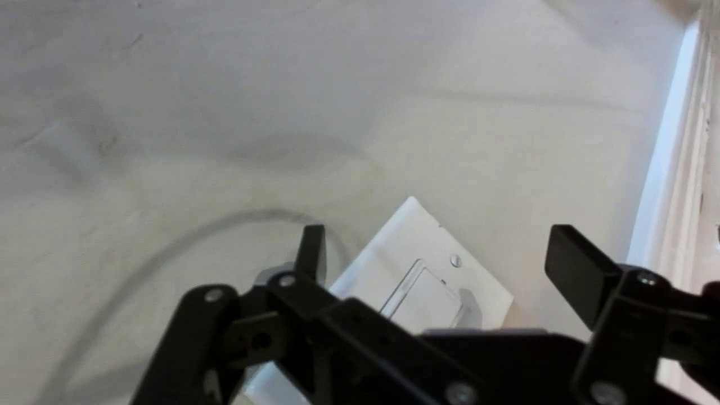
between the spot at pixel column 127, row 301 and the light switch seen at column 419, row 281 which is further from camera
Answer:
light switch seen at column 419, row 281
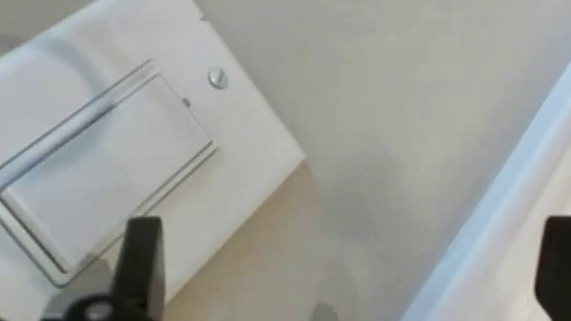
between the spot at pixel column 511, row 104 and the spot at pixel column 154, row 59 which is further from camera
Answer:
spot at pixel column 511, row 104
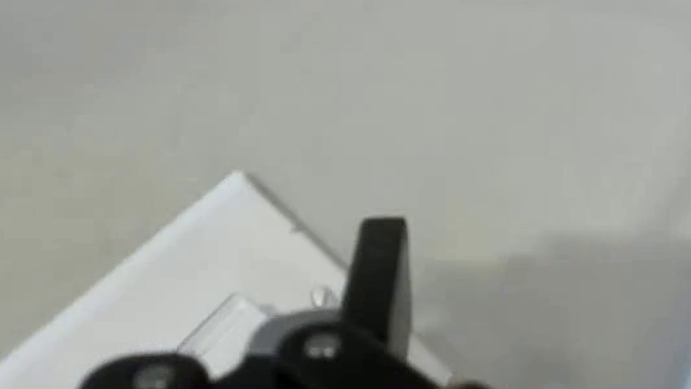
between the spot at pixel column 171, row 299 and the spot at pixel column 461, row 208 which is further from camera
Answer:
spot at pixel column 461, row 208
